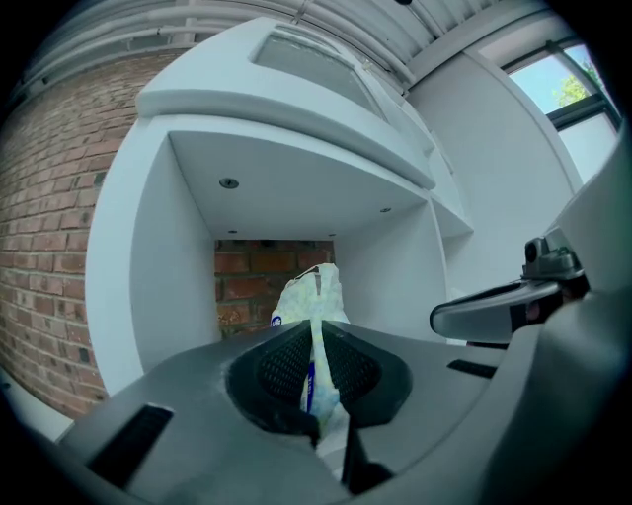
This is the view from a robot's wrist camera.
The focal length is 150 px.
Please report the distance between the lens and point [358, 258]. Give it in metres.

approx. 0.286 m

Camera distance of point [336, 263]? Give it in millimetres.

approx. 353 mm

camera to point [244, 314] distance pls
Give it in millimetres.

approx. 317 mm

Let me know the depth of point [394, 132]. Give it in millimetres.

approx. 135 mm

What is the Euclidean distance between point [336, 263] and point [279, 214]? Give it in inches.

approx. 8.4 in

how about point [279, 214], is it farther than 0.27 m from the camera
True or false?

false

